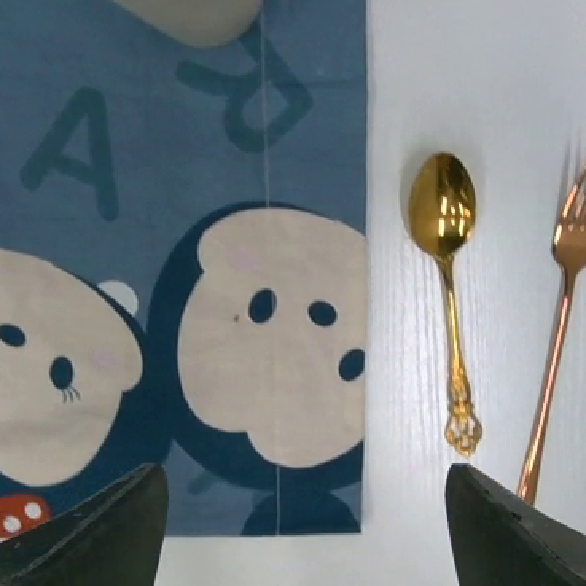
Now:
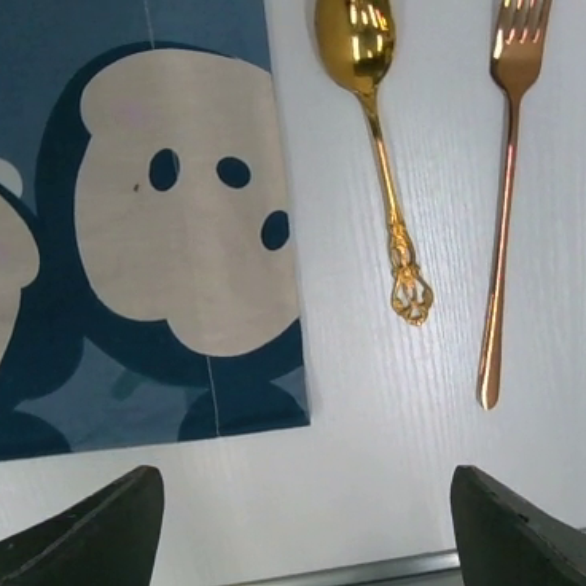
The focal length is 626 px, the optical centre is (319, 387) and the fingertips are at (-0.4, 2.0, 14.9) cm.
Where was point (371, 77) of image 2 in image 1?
[451, 248]
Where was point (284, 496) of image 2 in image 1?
out of view
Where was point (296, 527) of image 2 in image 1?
out of view
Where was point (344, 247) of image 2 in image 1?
[410, 382]
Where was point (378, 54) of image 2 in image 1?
[459, 235]
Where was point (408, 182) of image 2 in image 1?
[472, 334]
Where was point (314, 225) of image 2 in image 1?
[386, 361]
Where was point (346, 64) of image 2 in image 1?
[431, 237]
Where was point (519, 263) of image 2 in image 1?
[562, 410]
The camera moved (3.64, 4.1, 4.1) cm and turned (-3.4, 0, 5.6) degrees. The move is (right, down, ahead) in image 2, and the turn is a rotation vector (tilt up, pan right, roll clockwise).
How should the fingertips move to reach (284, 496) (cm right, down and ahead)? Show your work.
Match in image 1: out of view, so can't triangulate
Estimated depth ≈ 34.8 cm
Right of the camera = (x − centre x) × depth / focal length = (284 − 319) × 34.8 / 626 = -1.9 cm
Down from the camera = (y − centre y) × depth / focal length = (496 − 387) × 34.8 / 626 = 6.1 cm
Offset = (right, down, depth) − fingertips = (-1.9, 6.1, 34.8) − (-0.4, 2.0, 14.9) = (-1.5, 4.1, 19.9) cm
Between the fingers? no
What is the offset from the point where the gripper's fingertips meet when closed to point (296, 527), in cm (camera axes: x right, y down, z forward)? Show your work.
Match in image 1: out of view, so can't triangulate
Estimated depth ≈ 35.6 cm
Right of the camera = (x − centre x) × depth / focal length = (296 − 319) × 35.6 / 626 = -1.3 cm
Down from the camera = (y − centre y) × depth / focal length = (527 − 387) × 35.6 / 626 = 8.0 cm
Offset = (right, down, depth) − fingertips = (-1.3, 8.0, 35.6) − (-0.4, 2.0, 14.9) = (-0.9, 6.0, 20.7) cm
Between the fingers? no
